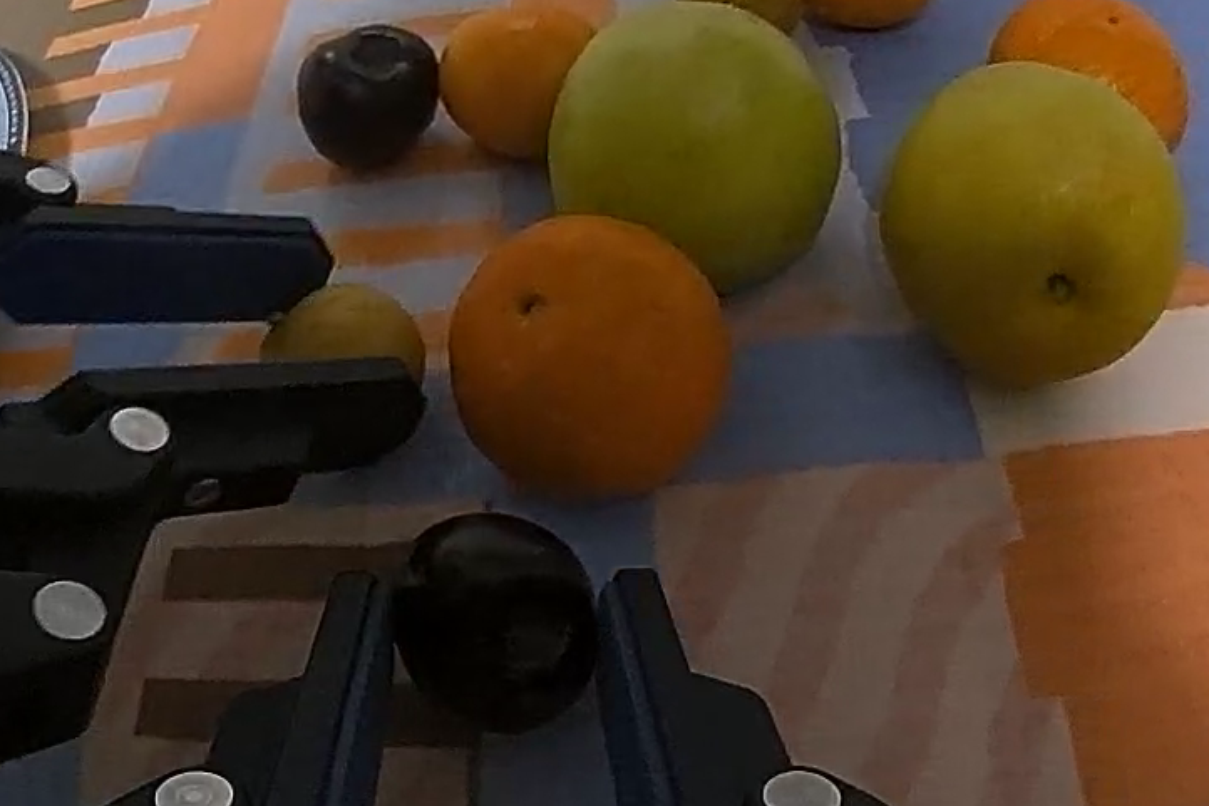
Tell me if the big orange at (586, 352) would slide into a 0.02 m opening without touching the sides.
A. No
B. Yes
A. No

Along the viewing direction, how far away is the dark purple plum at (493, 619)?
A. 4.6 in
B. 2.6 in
A. 4.6 in

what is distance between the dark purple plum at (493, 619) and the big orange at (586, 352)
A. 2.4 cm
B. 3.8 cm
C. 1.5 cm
B. 3.8 cm

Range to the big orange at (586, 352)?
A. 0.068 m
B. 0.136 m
B. 0.136 m

